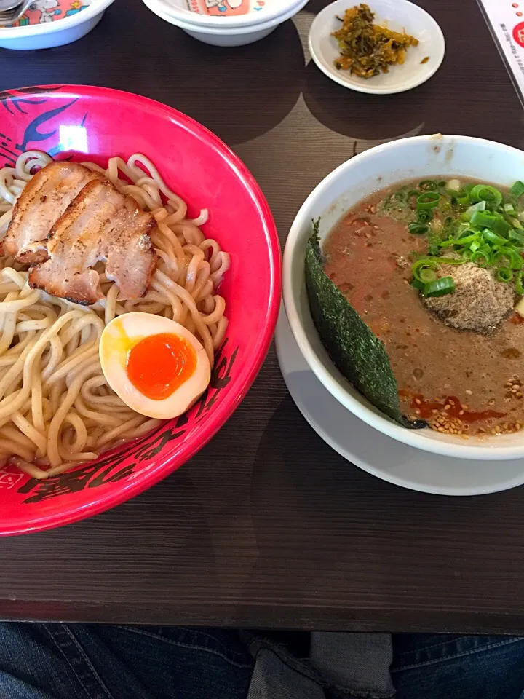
teleop here, will the orange egg yolk fit between the pads at 1 centimeter open? Return a boolean.
False
Estimate the actual length of the mound of powder.
Approximately 4.6 centimeters.
I'm curious how long the nori seaweed sheet is.
Approximately 9.4 centimeters.
Estimate the soft-boiled egg half's real width, not how big it looks in the image.
Approximately 4.6 centimeters.
